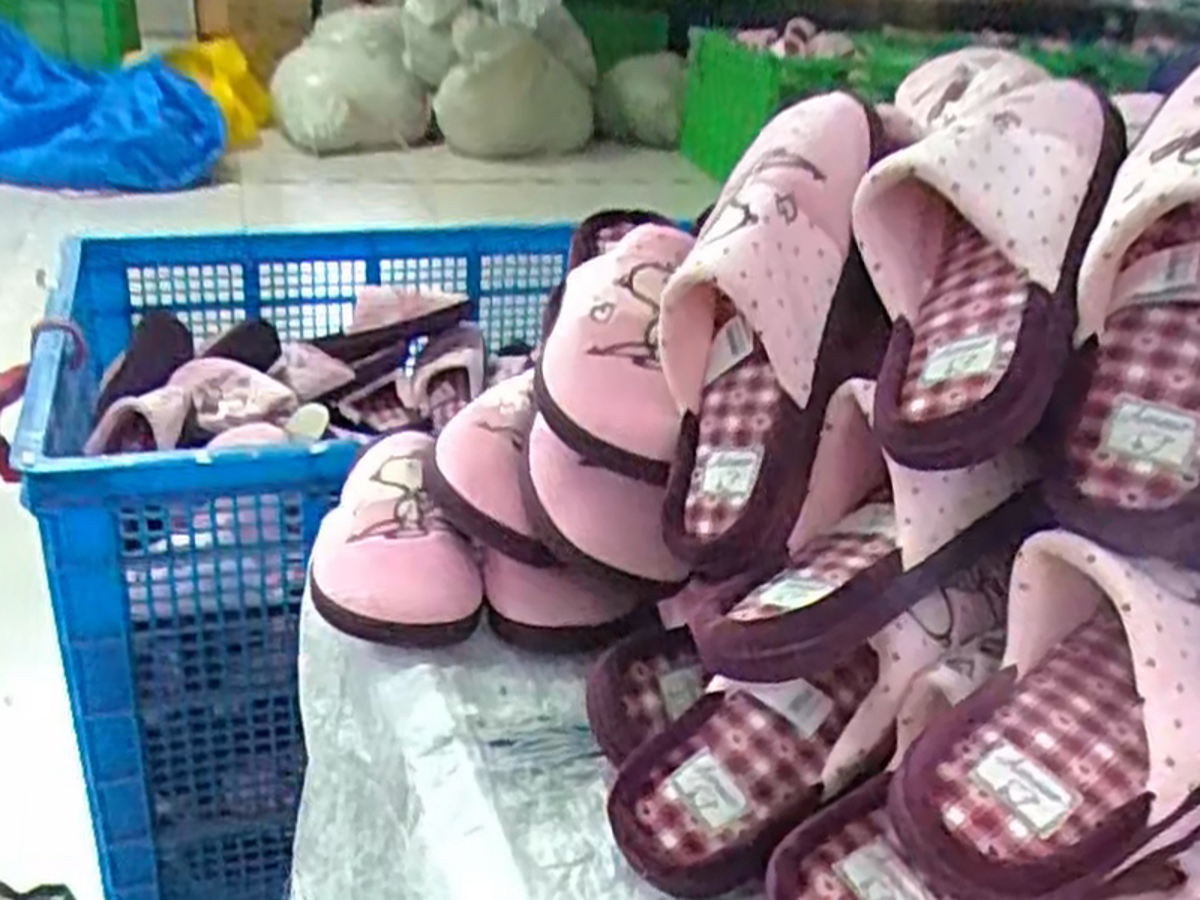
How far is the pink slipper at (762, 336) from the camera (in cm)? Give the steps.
Edges: (771, 119), (777, 552)
True size across the view: about 21.2 cm
Apparent size = sqrt((777 - 771)^2 + (552 - 119)^2) = 433 px
Focal length: about 1130 px
Distance = focal length * true size / apparent size = 1130 * 21.2 / 433 = 55.3 cm
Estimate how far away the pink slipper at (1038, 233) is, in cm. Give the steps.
Edges: (1024, 85), (916, 469)
True size across the view: about 18.4 cm
Apparent size = sqrt((1024 - 916)^2 + (469 - 85)^2) = 399 px
Distance = focal length * true size / apparent size = 1130 * 18.4 / 399 = 52.1 cm
